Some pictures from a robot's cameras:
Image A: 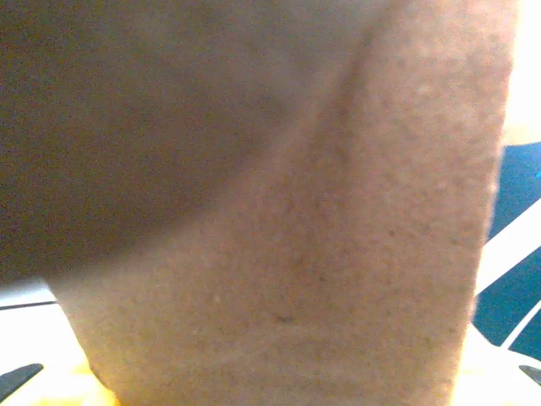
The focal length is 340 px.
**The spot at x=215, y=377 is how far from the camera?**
Estimated at 6.2 cm.

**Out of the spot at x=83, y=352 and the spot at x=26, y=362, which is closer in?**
It looks like the spot at x=83, y=352 is nearer.

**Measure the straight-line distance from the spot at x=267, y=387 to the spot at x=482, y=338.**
It comes to 53.0 cm.

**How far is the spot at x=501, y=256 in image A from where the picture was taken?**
I'd estimate 46.8 cm.

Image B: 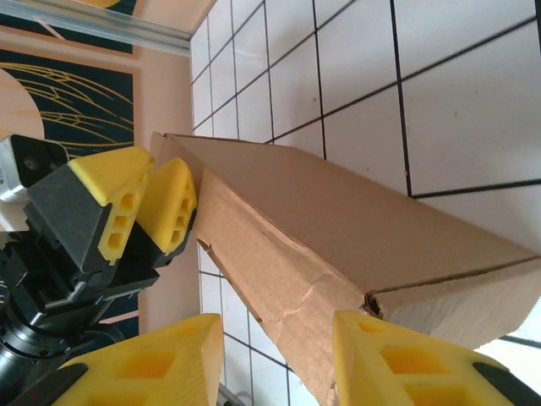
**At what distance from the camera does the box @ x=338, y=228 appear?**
The camera is 17.1 cm from the box @ x=338, y=228.

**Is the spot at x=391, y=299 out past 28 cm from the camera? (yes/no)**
No.

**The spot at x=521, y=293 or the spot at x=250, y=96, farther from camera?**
It's the spot at x=250, y=96.

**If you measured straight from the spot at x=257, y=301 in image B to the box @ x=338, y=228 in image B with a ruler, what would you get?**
Around 5.5 cm.

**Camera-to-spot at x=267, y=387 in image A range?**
I'd estimate 6.2 cm.

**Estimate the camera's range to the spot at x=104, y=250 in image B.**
That's 17.7 cm.

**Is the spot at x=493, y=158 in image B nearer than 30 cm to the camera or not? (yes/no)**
Yes.

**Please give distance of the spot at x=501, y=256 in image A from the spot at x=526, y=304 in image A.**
Best guess: 6.8 cm.

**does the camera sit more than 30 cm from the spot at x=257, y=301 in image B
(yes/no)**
No.

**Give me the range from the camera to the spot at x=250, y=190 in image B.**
Estimated at 20.3 cm.

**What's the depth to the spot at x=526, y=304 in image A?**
Estimated at 44.5 cm.

